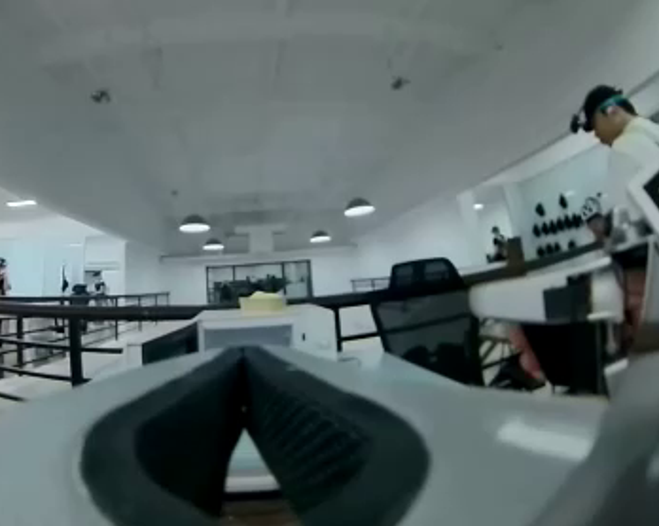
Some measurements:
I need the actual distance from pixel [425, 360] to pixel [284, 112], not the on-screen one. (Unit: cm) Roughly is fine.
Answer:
It comes to 351 cm.
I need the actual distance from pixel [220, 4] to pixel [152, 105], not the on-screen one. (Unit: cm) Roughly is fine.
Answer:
It comes to 165 cm.
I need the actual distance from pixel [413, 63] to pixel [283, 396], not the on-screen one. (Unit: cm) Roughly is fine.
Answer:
It comes to 414 cm.
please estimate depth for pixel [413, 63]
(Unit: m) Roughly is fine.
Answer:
3.19 m, roughly.
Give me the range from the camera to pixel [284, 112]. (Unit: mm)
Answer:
It's roughly 3617 mm from the lens.
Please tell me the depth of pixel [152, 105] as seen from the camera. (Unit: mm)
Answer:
Depth: 2767 mm.
